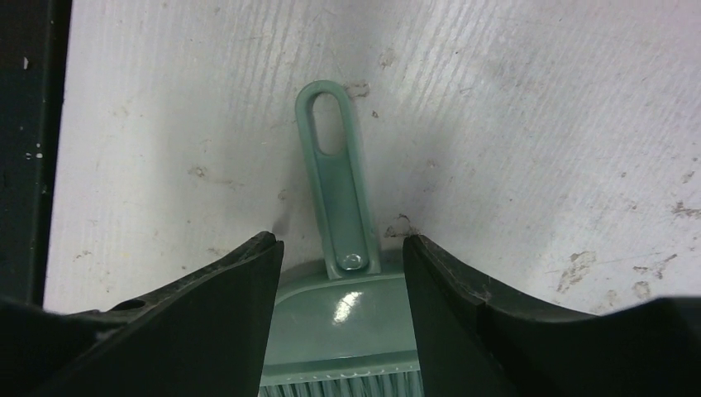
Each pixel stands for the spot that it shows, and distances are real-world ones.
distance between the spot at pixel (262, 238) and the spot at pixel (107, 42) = 9.5 cm
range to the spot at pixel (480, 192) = 14.6 cm
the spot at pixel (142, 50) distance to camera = 13.4 cm
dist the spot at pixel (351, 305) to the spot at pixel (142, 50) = 13.3 cm
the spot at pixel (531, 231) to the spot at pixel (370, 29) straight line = 10.4 cm
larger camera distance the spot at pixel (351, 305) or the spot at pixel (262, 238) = the spot at pixel (351, 305)
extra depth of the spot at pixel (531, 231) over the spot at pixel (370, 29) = 2.2 cm
